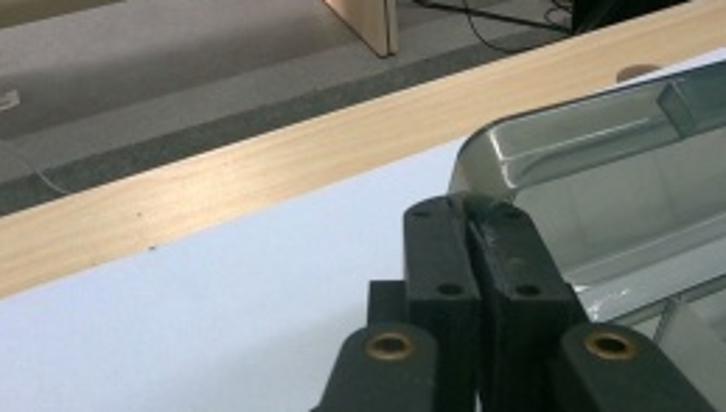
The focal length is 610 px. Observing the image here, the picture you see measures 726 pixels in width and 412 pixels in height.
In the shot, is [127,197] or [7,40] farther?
[7,40]

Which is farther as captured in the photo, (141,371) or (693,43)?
(693,43)

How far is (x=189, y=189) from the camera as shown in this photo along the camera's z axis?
15.10 inches

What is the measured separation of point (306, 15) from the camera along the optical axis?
6.810 ft

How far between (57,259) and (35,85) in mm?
1739

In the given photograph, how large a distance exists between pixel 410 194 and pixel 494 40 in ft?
5.288

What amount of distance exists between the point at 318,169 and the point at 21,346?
183mm

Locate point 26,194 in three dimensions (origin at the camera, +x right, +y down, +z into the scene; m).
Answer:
(-0.770, -0.026, 1.461)

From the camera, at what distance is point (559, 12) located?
1.901 meters

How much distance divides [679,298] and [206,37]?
6.498 feet

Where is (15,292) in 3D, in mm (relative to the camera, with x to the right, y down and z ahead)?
(-180, 45, 331)

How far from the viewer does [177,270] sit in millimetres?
301

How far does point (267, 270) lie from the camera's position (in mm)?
295

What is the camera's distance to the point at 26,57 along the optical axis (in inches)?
78.78

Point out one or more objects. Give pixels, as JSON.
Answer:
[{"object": "lid", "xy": [685, 152]}]

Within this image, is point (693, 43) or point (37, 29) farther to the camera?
point (37, 29)

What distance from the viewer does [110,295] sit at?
293mm

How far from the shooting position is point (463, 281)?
8.3cm
